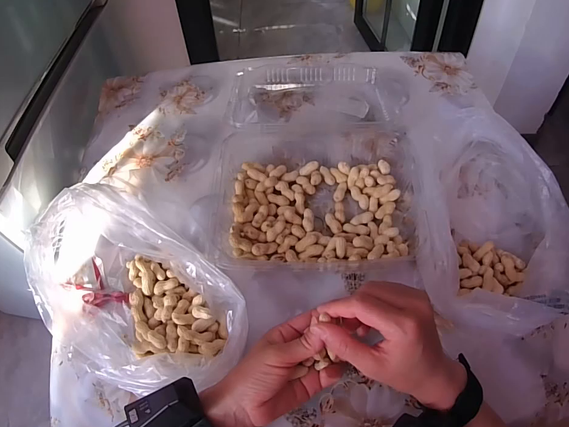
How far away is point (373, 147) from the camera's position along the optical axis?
486mm

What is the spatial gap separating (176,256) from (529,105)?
1.134m

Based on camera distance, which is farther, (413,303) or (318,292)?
(318,292)

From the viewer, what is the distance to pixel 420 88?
53.9 cm

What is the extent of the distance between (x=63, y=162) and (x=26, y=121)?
0.094m

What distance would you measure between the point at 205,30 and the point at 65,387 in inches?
32.31

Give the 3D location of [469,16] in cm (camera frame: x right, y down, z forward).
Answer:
(51.6, -53.2, 83.2)

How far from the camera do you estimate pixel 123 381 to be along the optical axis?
29.6cm

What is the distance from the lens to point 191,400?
265mm

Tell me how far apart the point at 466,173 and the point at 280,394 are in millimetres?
353

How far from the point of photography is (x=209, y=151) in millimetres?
496

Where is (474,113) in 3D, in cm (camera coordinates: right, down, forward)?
(23.5, -12.0, 40.5)

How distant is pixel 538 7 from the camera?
0.663 meters

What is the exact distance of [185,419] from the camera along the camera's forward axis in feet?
0.861

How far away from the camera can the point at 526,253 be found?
0.379m

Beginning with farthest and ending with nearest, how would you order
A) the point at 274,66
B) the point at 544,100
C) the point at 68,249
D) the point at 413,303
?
the point at 544,100 > the point at 274,66 > the point at 68,249 > the point at 413,303

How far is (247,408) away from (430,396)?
0.501 ft

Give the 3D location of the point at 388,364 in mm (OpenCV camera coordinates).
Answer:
(80, 119, 265)

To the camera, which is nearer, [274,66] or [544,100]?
[274,66]

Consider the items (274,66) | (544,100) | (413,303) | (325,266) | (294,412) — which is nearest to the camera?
(413,303)

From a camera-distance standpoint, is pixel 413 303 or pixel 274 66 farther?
pixel 274 66

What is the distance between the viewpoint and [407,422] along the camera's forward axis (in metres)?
0.263

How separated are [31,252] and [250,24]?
5.166 feet
